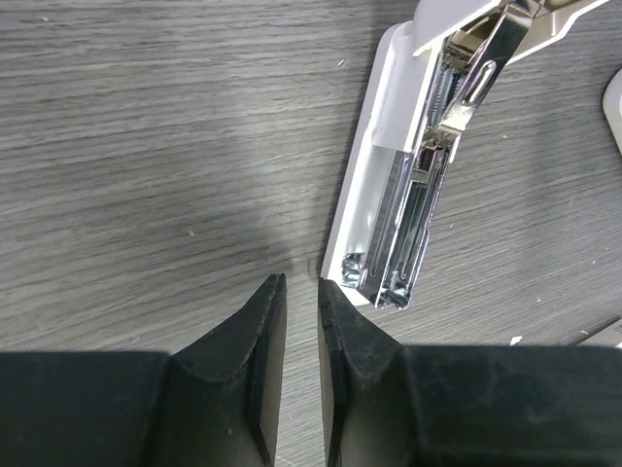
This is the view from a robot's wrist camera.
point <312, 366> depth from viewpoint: 18 cm
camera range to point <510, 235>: 21 cm
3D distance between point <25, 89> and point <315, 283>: 11 cm
